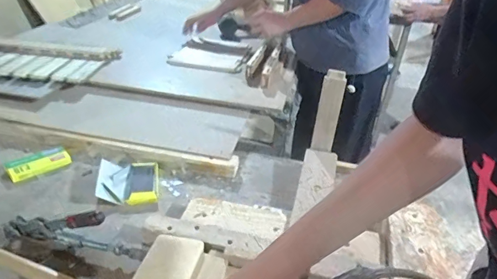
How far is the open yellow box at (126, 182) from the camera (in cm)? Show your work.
Edge pixels: (96, 182), (158, 182)
Actual size ≈ 12.9 cm
Size in the image = 158 − 96 = 62 px
Focal length ≈ 400 px
Depth = focal length × actual size ÷ size in the image = 400 × 12.9 ÷ 62 = 83.2 cm
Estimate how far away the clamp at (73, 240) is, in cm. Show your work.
Edge pixels: (4, 224), (146, 247)
Actual size ≈ 23.7 cm
Size in the image = √((146 − 4)² + (247 − 224)²) = 144 px
Depth = focal length × actual size ÷ size in the image = 400 × 23.7 ÷ 144 = 65.8 cm
